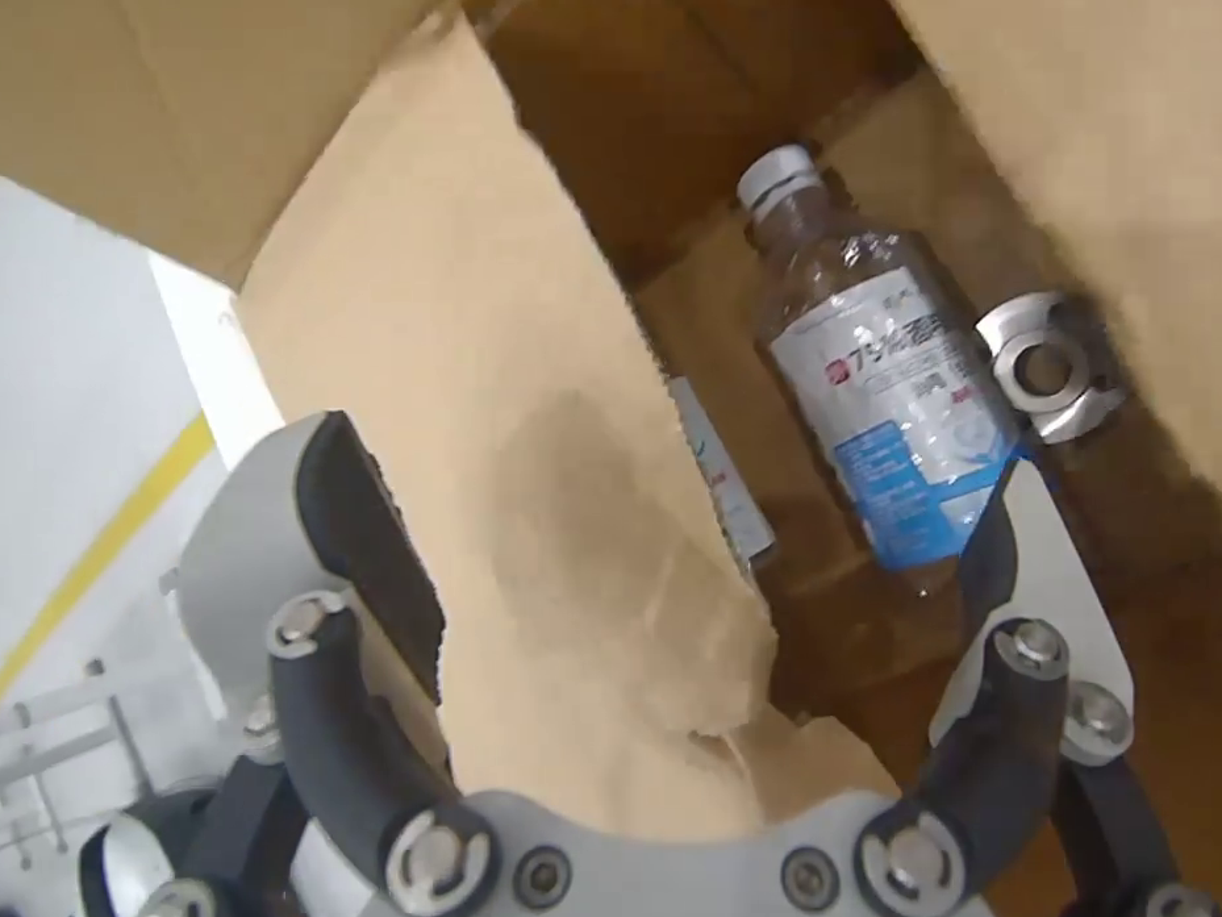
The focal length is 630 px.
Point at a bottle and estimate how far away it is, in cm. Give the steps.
Pixel: (891, 378)
Endpoints: (796, 402), (956, 316)
Size in pixels = sqrt((956 - 796)**2 + (402 - 316)**2) = 182 px
Actual size ~ 6.0 cm
Distance = focal length * actual size / size in pixels = 630 * 6.0 / 182 = 20.8 cm
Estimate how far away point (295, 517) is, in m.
0.080
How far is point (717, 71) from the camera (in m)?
0.201
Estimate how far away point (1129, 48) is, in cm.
10.8
